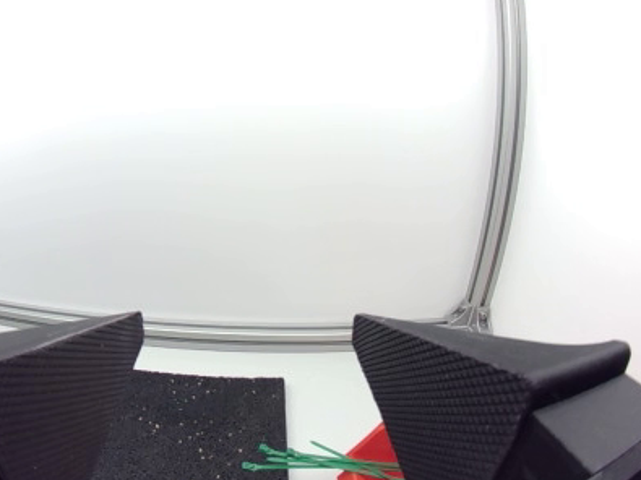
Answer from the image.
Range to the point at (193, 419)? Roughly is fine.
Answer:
17 in.
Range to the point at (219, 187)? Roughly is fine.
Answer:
22 in.
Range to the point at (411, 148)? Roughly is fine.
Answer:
22 in.
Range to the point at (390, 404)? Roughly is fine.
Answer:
4 in.
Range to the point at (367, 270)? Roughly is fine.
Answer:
25 in.
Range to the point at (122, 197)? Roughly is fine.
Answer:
21 in.
